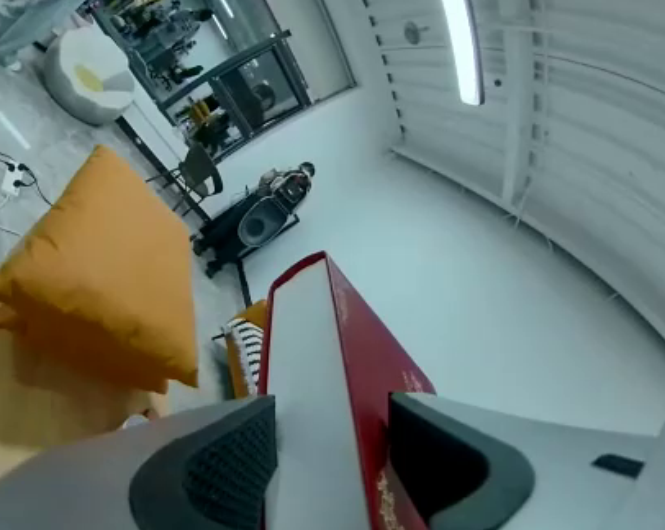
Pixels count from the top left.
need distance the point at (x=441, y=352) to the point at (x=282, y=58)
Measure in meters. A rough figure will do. 3.41 meters
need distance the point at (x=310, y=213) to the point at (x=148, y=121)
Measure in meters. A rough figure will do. 2.12 meters
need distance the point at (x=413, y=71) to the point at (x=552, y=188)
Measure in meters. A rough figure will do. 1.82 meters
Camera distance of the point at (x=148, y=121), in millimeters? 1960 millimeters
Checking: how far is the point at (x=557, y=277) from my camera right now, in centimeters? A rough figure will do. 151 centimeters
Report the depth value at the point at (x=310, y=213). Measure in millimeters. 3186 millimeters
